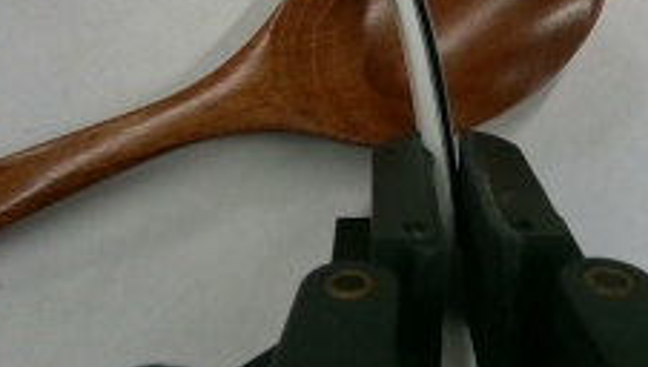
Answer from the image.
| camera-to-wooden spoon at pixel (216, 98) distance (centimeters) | 10.9 |
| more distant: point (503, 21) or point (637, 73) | point (637, 73) |
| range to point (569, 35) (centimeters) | 10.2 |
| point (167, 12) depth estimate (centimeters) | 11.9 |
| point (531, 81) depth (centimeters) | 10.0 |
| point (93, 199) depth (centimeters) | 11.4 |
